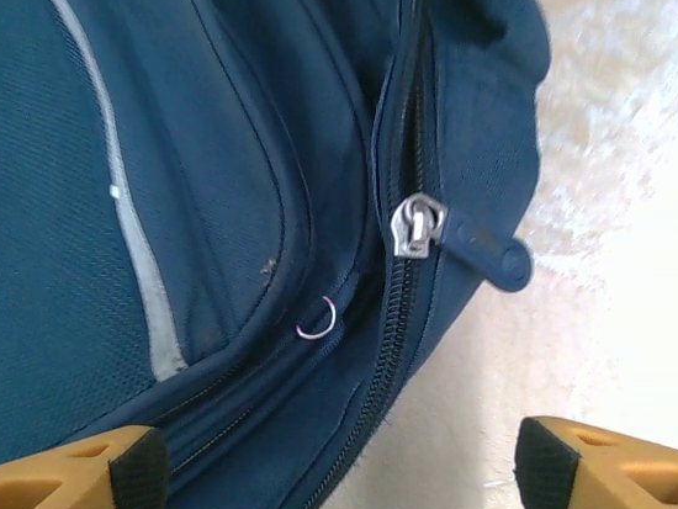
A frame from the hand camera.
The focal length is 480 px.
The nearer to the camera, of pixel (557,399) and pixel (391,97), is pixel (391,97).
The nearer to the camera, of pixel (260,224) and pixel (143,500), is pixel (143,500).
The nearer to the camera, of pixel (139,83) and pixel (677,99), is pixel (139,83).
The 3D distance between pixel (330,110) and the student bag seen at (54,158) comes to 88mm.
The student bag seen at (54,158) is at a depth of 149mm.
In this image, the depth of pixel (330,110) is roughly 143mm.
Measured point to point, pixel (391,97) and pixel (260,224) are 47mm apart.
